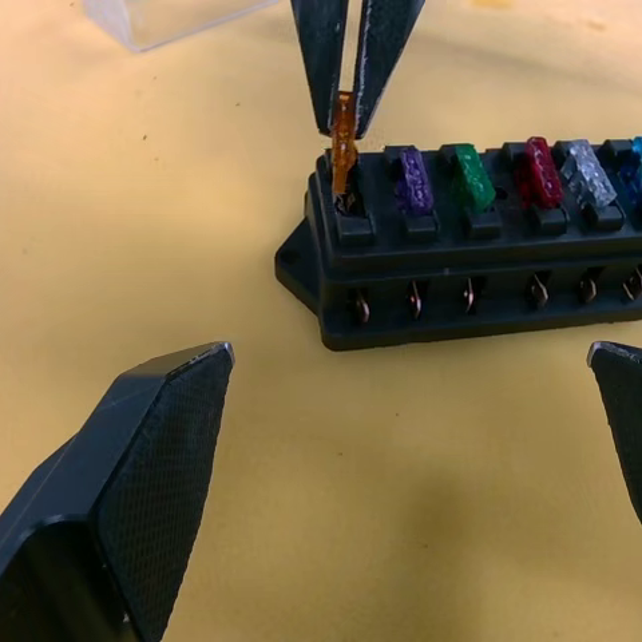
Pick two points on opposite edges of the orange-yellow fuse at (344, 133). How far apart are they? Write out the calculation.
Physical span: about 2.4 cm
Edge pixels: (344, 91), (344, 195)
Apparent span = 195 - 91 = 104 px
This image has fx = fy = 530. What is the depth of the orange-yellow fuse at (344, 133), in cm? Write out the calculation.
Depth = focal length * physical span / apparent span = 530 * 2.4 / 104 = 12.2 cm
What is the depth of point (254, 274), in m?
0.15
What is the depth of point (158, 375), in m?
0.07
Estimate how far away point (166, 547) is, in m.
0.07
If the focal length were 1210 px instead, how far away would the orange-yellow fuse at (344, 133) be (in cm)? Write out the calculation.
Depth = focal length * physical span / apparent span = 1210 * 2.4 / 104 = 27.9 cm
